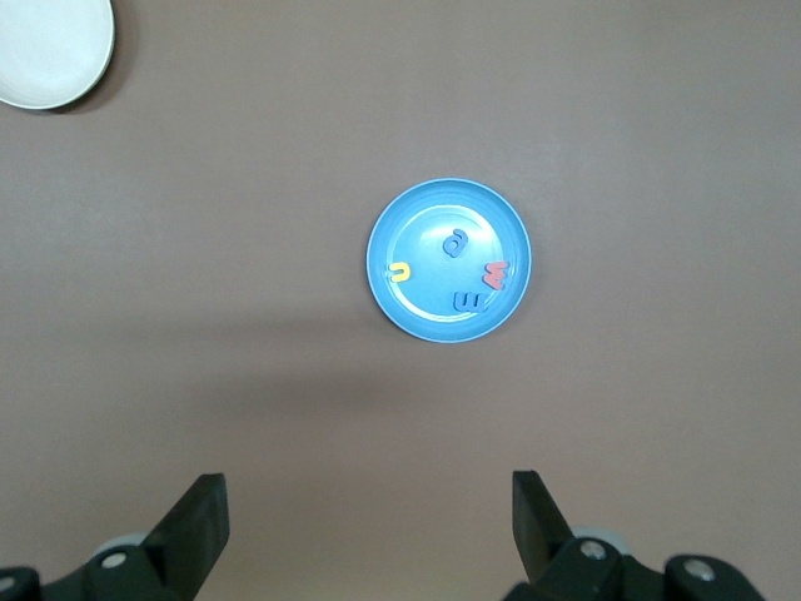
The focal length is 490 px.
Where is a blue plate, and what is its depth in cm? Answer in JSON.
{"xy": [426, 319], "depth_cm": 60.2}
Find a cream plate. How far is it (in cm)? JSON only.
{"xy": [50, 50], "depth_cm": 58.2}
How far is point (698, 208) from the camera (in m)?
0.589
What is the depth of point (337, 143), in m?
0.594
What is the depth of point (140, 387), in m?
0.635
